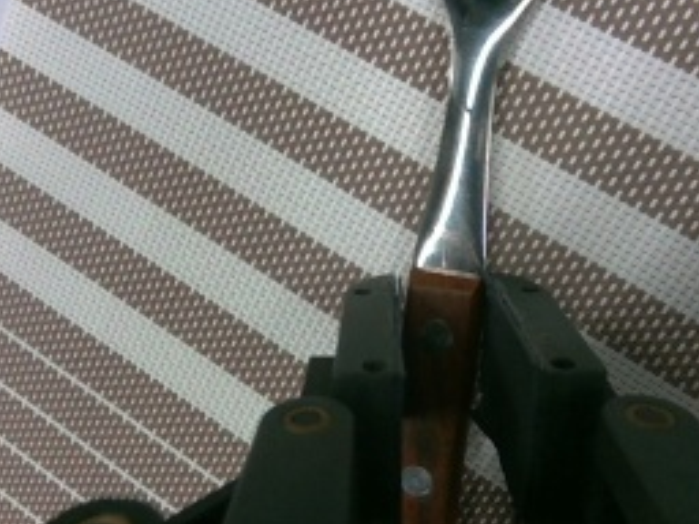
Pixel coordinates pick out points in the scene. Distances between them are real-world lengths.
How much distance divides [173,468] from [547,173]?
0.107 meters

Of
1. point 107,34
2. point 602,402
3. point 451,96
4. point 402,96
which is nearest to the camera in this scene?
point 602,402

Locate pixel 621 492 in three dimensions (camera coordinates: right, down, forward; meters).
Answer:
(0.028, 0.024, 0.059)

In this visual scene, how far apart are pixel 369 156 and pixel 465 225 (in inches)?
1.36

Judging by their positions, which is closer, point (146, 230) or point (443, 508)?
point (443, 508)

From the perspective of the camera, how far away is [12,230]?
5.94 inches

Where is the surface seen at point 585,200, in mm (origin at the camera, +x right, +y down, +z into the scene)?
(44, -11, 108)

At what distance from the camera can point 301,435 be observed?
66mm

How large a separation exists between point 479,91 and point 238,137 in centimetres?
5.7

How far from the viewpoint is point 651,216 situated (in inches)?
4.11

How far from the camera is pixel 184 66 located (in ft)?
0.436

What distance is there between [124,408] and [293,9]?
98 millimetres

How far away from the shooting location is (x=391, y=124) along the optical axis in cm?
11.9

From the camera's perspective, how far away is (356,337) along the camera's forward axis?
0.267ft

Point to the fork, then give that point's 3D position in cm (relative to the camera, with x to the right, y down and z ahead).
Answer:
(462,162), at (1.8, -1.6, 9.3)

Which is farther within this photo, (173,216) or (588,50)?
(173,216)

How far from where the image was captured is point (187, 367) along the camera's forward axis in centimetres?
13.8

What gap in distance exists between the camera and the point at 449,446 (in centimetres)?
9.4
